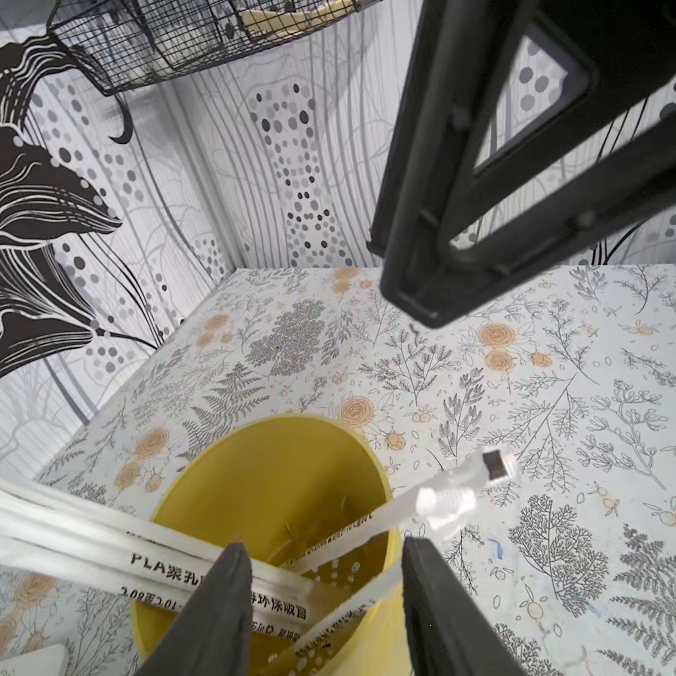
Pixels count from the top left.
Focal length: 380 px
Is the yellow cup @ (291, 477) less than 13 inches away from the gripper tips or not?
Yes.
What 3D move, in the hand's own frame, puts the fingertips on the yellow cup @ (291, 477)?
Left by 0.7 inches, down by 3.3 inches and forward by 4.2 inches.
